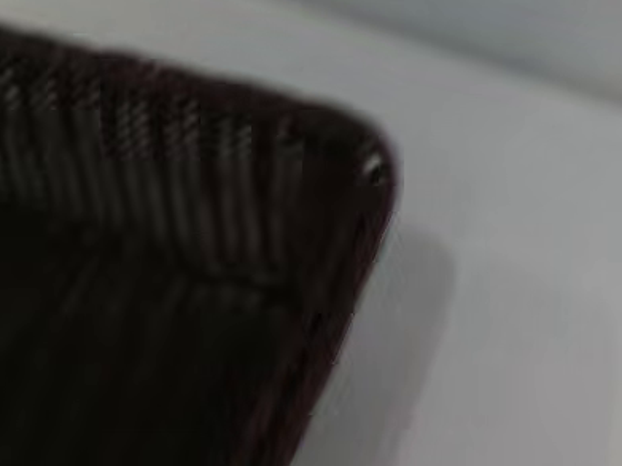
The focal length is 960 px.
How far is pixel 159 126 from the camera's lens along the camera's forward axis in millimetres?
477

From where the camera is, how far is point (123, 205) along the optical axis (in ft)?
1.727

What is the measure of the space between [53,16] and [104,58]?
0.685 ft

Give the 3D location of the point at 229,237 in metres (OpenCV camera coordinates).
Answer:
(-0.044, 0.003, 0.516)

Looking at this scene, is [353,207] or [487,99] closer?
[353,207]

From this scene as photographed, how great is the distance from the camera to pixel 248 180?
0.483 m

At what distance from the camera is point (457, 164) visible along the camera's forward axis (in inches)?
23.15

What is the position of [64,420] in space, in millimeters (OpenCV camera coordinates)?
(-123, 94, 482)

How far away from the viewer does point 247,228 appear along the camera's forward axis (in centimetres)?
50.6

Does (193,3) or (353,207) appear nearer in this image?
(353,207)

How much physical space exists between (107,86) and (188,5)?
0.209 metres

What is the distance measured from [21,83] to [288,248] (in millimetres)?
159

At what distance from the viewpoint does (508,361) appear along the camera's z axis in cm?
50.5

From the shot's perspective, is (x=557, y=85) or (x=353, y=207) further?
(x=557, y=85)

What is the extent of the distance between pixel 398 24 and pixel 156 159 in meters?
0.229

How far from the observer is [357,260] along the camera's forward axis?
1.395 feet

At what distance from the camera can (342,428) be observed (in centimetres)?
48.4

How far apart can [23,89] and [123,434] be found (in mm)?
181

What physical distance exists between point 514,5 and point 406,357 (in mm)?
236

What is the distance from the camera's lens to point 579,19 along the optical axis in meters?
0.584

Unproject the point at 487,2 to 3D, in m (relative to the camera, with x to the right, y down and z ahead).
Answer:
(0.110, -0.144, 0.602)
